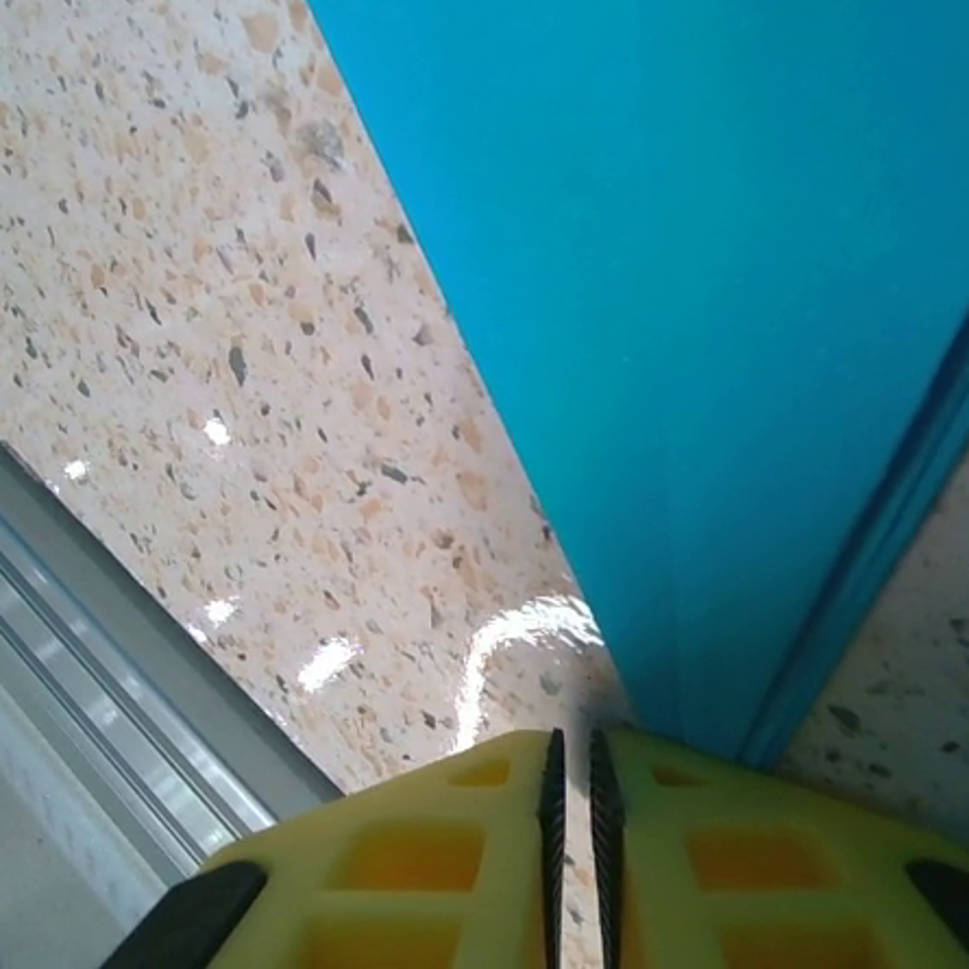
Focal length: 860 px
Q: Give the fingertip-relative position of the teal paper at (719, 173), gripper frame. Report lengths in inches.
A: 0.4 inches to the right, 2.5 inches up and 0.2 inches back, relative to the hand.
